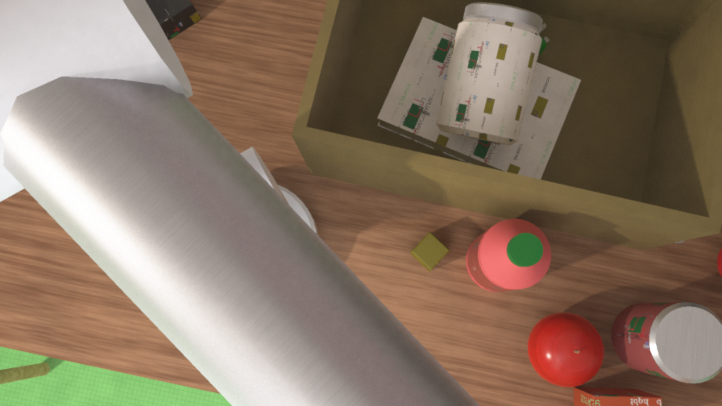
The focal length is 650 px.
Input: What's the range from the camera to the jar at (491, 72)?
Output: 62.2 centimeters
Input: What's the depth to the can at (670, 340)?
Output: 59.7 centimeters
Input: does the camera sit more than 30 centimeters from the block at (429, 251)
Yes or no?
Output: yes
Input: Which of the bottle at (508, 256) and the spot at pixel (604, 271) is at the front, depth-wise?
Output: the bottle at (508, 256)
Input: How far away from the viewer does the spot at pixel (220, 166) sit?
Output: 27.2 centimeters
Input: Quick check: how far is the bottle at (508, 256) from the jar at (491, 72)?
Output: 17.8 centimeters
